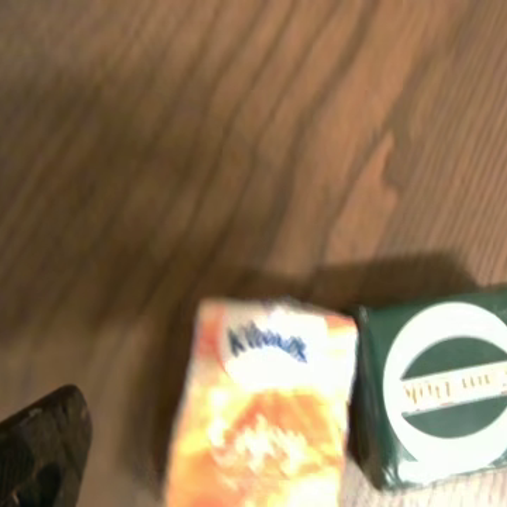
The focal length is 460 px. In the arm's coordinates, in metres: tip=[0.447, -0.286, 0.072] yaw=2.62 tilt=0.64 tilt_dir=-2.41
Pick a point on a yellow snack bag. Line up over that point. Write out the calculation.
Yellow snack bag: at (261, 431)
Going straight down, the gripper lands at: (271, 389)
Gap right in the image ≈ -0.002 m
Gap up in the image ≈ -0.012 m
Image right, in the arm's axes = (cos(yaw), sin(yaw)) = (cos(2.62), sin(2.62)) = (-0.867, 0.498)
Image up, in the arm's axes = (-sin(yaw), cos(yaw)) = (-0.498, -0.867)
Move = gap right × image right + gap up × image up = -0.002 × (-0.867, 0.498) + (-0.012) × (-0.498, -0.867) = (0.008, 0.009) m
Target = tip + move = (0.447, -0.286) + (0.008, 0.009) = (0.455, -0.277) m
Length of the move = √(0.008² + 0.009²) = 0.012 m
Lined up to begin with (within 0.02 m)? 0.012 < 0.02, so yes
